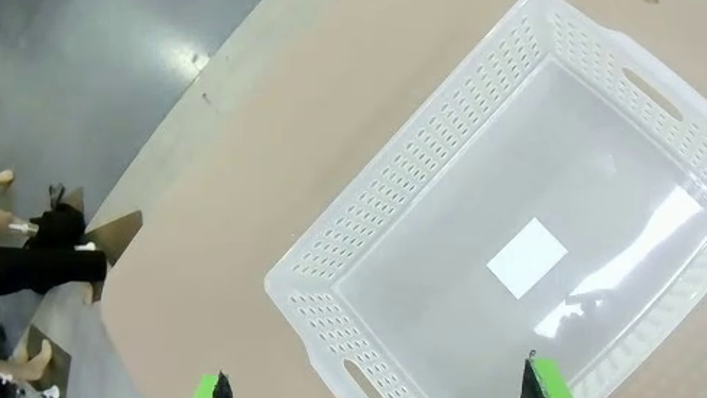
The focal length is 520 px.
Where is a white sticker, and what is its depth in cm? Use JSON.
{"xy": [531, 255], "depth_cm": 36.5}
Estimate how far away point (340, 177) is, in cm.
44.0
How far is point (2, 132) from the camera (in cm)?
230.1
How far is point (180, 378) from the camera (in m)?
0.48
